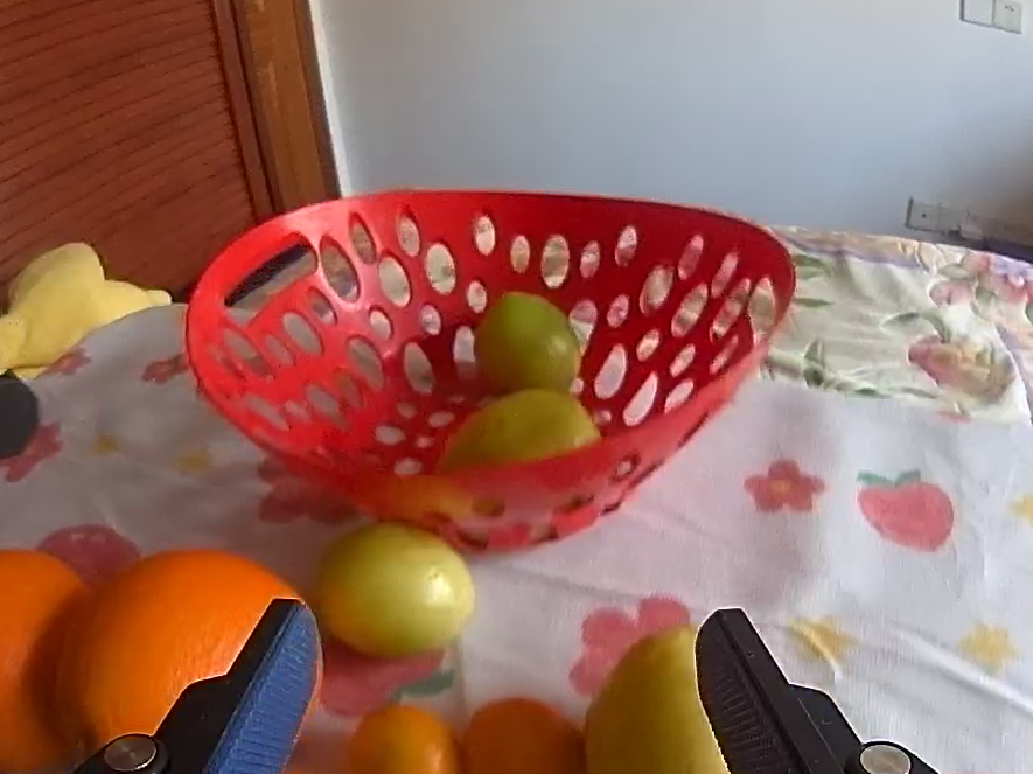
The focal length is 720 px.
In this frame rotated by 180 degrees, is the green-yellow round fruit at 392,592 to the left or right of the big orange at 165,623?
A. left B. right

A

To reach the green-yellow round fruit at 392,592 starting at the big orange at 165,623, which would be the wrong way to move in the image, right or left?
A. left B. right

A

